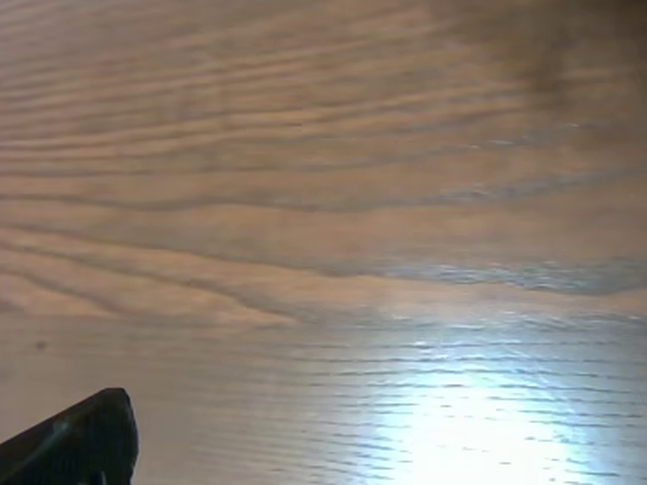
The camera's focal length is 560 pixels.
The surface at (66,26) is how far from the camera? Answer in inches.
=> 12
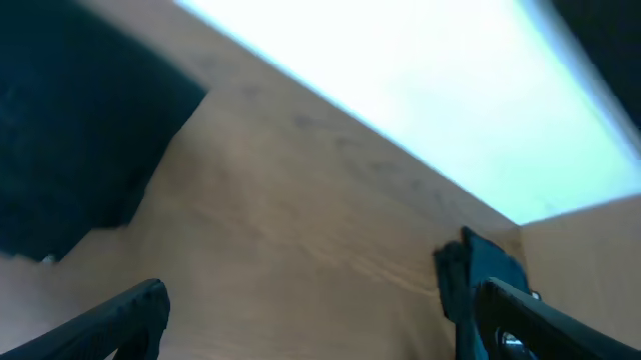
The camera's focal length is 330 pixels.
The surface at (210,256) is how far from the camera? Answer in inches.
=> 17
